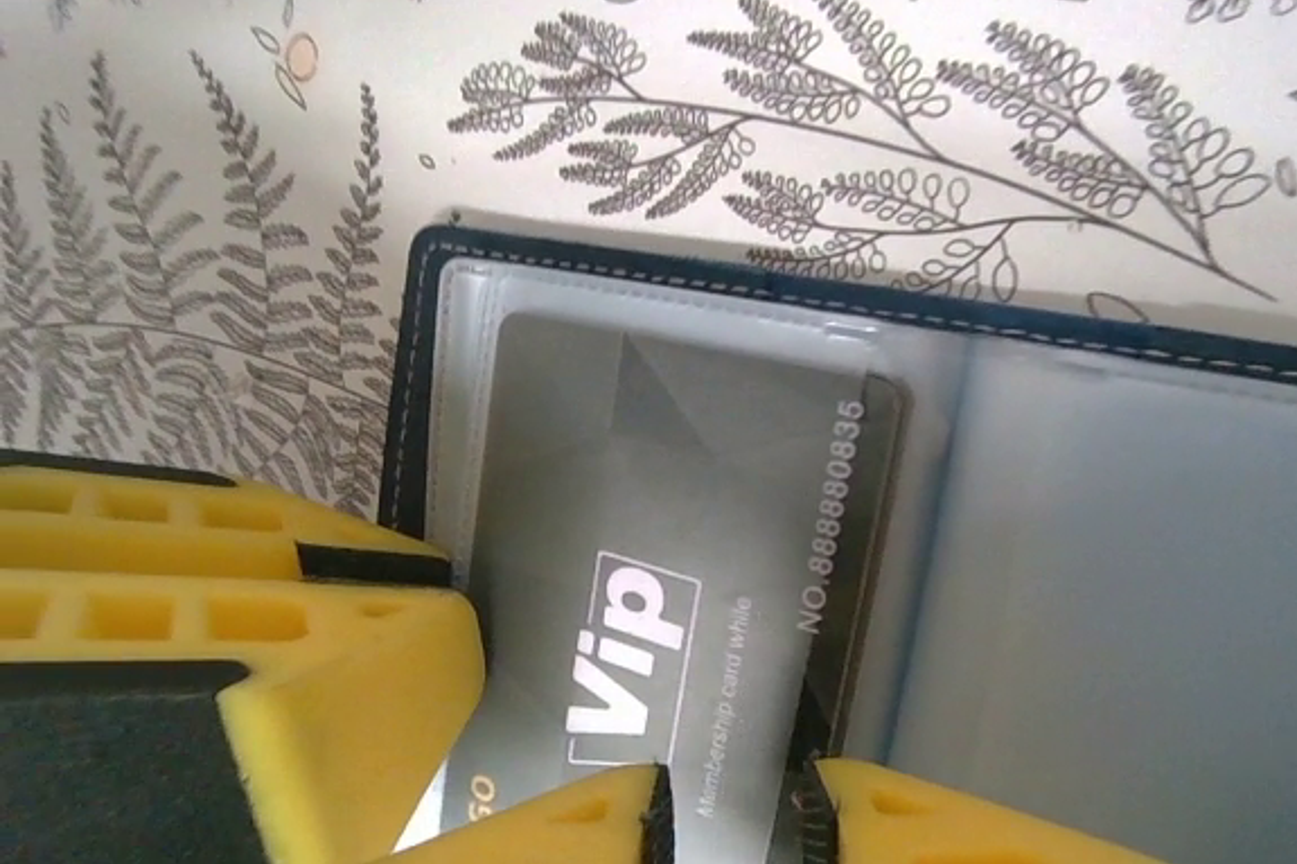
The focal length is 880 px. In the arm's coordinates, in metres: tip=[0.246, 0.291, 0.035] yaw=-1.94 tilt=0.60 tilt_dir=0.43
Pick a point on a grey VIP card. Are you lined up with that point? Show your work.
Grey VIP card: pixel (680, 506)
Going straight down, the gripper lands at: (779, 766)
Error right in the picture ~ -0.012 m
Error up in the picture ~ 0.030 m
Picture right, in the arm's axes = (cos(yaw), sin(yaw)) = (cos(-1.94), sin(-1.94)) = (-0.361, -0.933)
Picture up, in the arm's axes = (-sin(yaw), cos(yaw)) = (0.933, -0.361)
Move = error right * picture right + error up * picture up = -0.012 * (-0.361, -0.933) + 0.030 * (0.933, -0.361) = (0.032, 0.000) m
Target = tip + move = (0.246, 0.291) + (0.032, 0.000) = (0.278, 0.291) m
Length of the move = sqrt(0.032**2 + 0.000**2) = 0.032 m
Lined up (within 0.02 m)? 0.032 >= 0.02, so no
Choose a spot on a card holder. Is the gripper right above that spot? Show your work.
Card holder: pixel (1095, 574)
Going straight down, the gripper lands at: (779, 766)
Error right in the picture ~ 0.035 m
Error up in the picture ~ 0.024 m
Picture right, in the arm's axes = (cos(yaw), sin(yaw)) = (cos(-1.94), sin(-1.94)) = (-0.361, -0.933)
Picture up, in the arm's axes = (-sin(yaw), cos(yaw)) = (0.933, -0.361)
Move = error right * picture right + error up * picture up = 0.035 * (-0.361, -0.933) + 0.024 * (0.933, -0.361) = (0.010, -0.041) m
Target = tip + move = (0.246, 0.291) + (0.010, -0.041) = (0.256, 0.250) m
Length of the move = sqrt(0.010**2 + (-0.041)**2) = 0.042 m
Lined up (within 0.02 m)? 0.042 >= 0.02, so no
